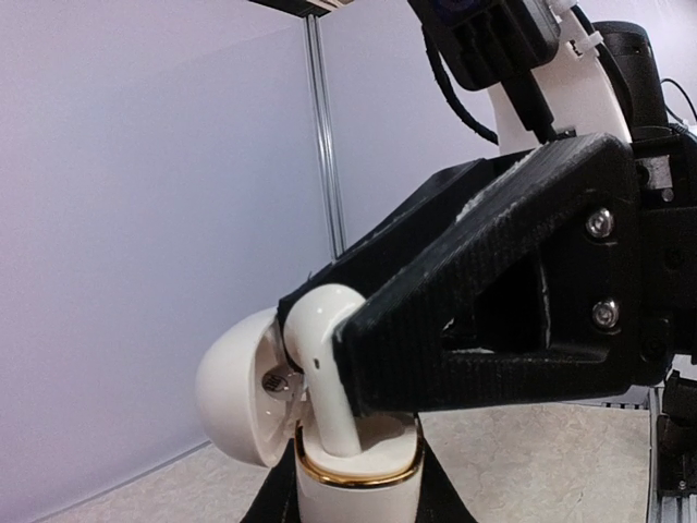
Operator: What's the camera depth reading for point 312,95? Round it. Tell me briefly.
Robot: Maybe 93 centimetres.
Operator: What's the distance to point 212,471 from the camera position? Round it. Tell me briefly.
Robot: 56 centimetres.
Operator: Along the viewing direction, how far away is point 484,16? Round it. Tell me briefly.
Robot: It's 9 centimetres away.
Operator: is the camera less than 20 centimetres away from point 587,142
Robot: Yes
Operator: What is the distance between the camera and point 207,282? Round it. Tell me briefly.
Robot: Point 207,282 sits about 70 centimetres away.
